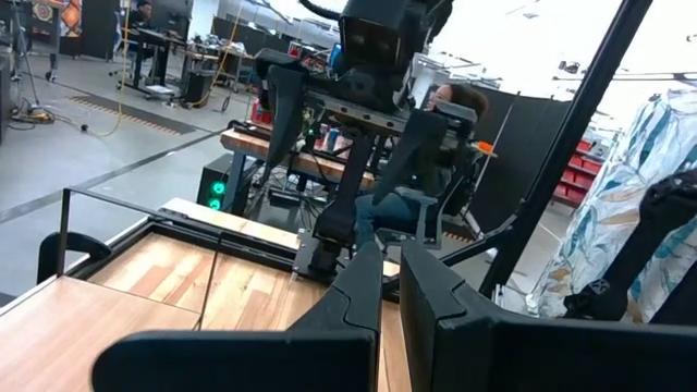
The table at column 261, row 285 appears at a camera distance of 69 centimetres.
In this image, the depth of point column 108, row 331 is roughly 43 centimetres.
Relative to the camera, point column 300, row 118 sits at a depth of 28 centimetres.
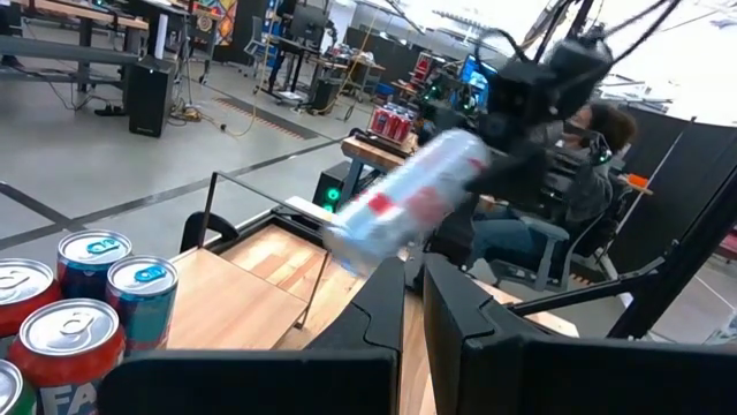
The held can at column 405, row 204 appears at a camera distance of 30 centimetres.
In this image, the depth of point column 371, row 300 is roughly 8 centimetres.
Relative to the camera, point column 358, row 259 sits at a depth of 28 centimetres.
